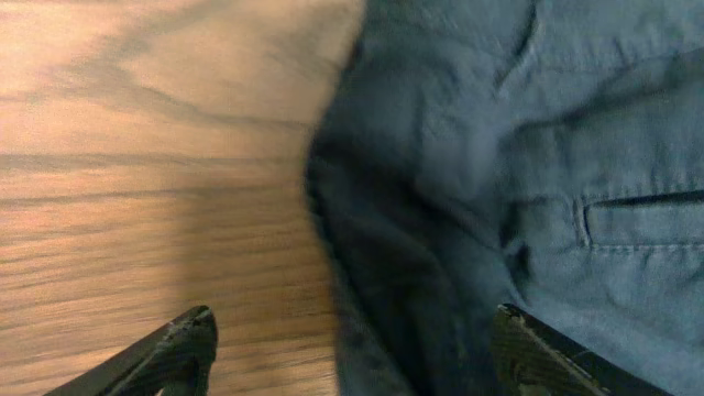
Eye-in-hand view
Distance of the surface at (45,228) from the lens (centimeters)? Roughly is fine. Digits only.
13
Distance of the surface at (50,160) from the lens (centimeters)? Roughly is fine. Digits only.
14
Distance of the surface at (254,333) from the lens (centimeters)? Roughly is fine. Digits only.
13
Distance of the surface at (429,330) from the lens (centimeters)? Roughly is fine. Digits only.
13
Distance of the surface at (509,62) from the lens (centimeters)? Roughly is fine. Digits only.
16
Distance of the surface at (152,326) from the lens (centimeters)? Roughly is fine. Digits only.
13
